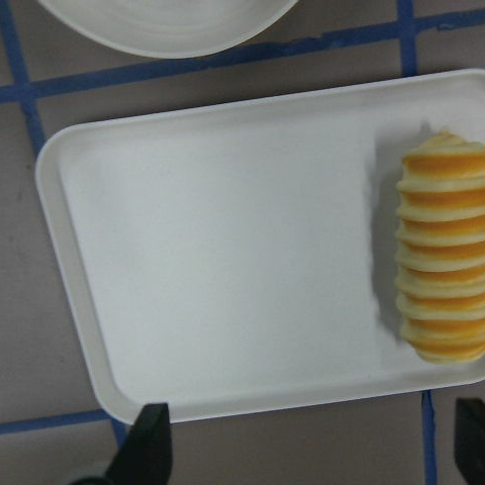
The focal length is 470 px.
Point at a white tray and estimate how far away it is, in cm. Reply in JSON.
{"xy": [223, 263], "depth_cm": 32.9}
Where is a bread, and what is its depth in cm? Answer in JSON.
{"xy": [450, 248], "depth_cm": 28.5}
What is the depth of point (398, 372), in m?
0.36
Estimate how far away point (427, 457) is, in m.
0.38
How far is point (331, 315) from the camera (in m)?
0.34
